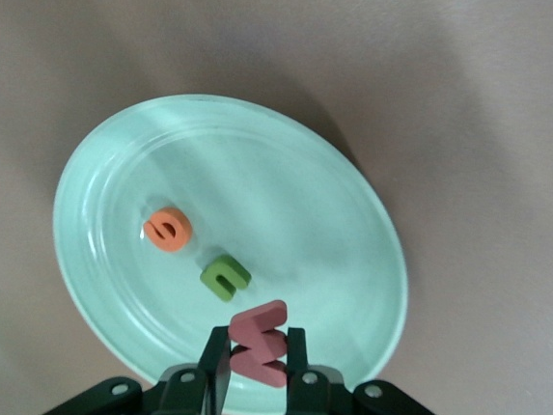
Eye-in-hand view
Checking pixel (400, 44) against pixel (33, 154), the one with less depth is pixel (400, 44).
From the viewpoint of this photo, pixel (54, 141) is 222 millimeters away.
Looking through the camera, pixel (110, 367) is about 288 millimeters away.
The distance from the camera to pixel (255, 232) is 208 millimeters.
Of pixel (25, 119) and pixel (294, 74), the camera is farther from pixel (25, 119).
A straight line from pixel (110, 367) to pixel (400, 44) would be 295 millimeters long.
